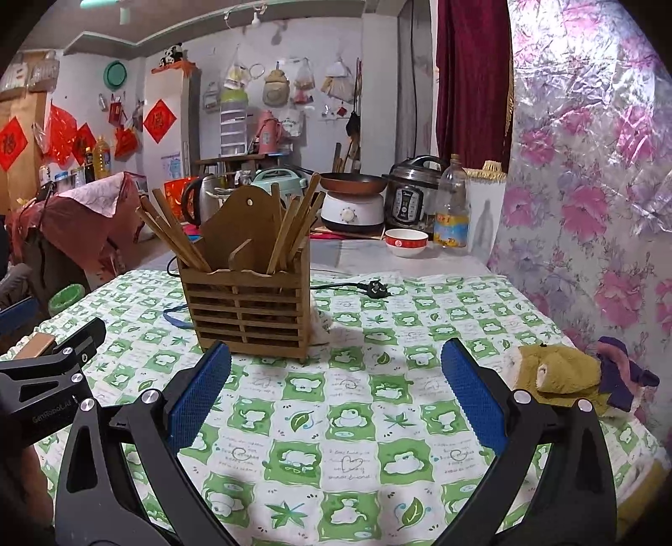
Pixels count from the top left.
farther from viewpoint the spot at pixel (382, 60) vs the plug: The spot at pixel (382, 60)
the spot at pixel (477, 394) z distance from camera: 0.072 meters
